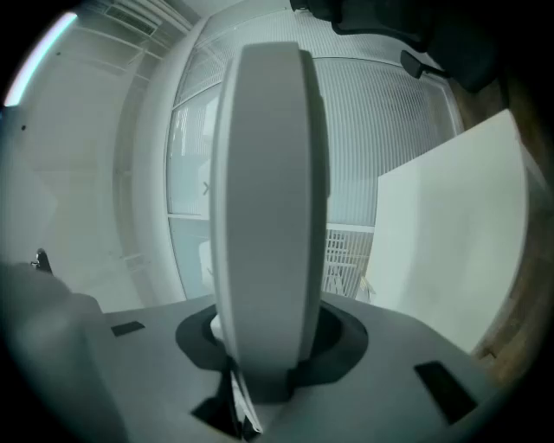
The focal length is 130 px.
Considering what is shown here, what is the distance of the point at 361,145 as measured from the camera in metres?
0.49

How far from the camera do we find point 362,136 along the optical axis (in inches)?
18.97

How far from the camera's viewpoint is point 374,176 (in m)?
0.51
